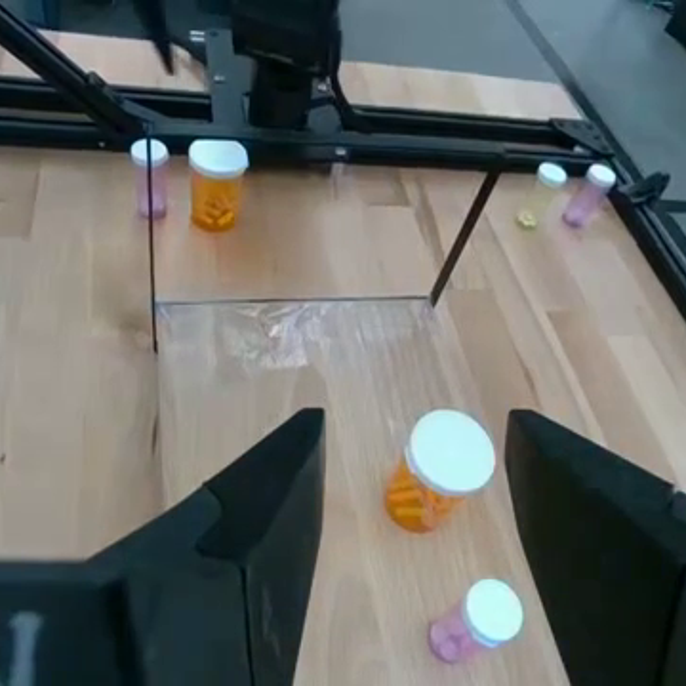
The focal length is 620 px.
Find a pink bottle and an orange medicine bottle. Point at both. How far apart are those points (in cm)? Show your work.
Pink bottle: pixel (481, 622), depth ≈ 26.7 cm
Orange medicine bottle: pixel (446, 464), depth ≈ 30.5 cm
Difference in the image plane ≈ 6.2 cm
Depth difference = 30.5 - 26.7 = 3.8 cm
Total distance = √(difference in the image plane² + depth difference²) = √(6.2² + 3.8²) = 7.3 cm
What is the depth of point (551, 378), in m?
0.507
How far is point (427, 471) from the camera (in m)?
0.300
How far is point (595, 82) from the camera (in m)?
2.824
